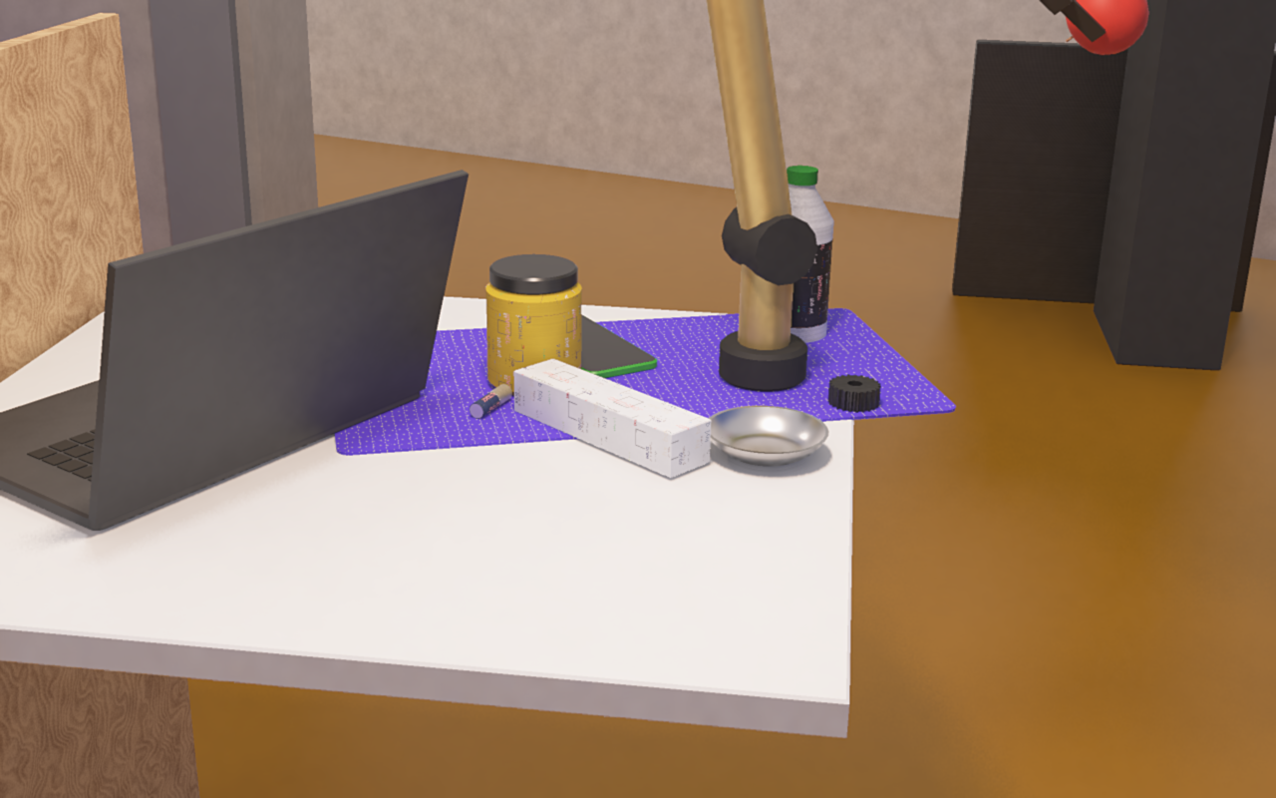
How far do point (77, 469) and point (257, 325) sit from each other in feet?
0.611

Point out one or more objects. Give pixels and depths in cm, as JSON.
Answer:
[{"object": "bowl", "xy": [767, 434], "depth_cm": 128.3}, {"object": "box", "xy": [613, 417], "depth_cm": 123.5}]

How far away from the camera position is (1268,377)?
339.5 cm

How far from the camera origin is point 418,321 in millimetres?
1291

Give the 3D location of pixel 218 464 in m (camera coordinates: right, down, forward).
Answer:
(-0.318, 0.049, 1.172)

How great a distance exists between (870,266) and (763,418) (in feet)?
9.525

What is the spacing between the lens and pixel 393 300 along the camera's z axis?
1.248 metres

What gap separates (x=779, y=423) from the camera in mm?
1288

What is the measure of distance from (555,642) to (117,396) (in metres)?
0.347

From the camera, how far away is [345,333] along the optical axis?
3.998 feet

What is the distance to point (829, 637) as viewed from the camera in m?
0.988

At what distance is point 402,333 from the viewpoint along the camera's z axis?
1.281 meters

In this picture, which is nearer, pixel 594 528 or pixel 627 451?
pixel 594 528

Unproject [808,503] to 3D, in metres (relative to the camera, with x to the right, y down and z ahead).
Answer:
(0.130, 0.079, 1.174)

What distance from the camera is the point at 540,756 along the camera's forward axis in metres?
2.026

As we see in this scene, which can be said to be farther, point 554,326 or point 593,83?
point 593,83

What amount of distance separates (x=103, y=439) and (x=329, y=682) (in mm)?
247

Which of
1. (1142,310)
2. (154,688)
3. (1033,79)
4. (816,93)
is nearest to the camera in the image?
(154,688)
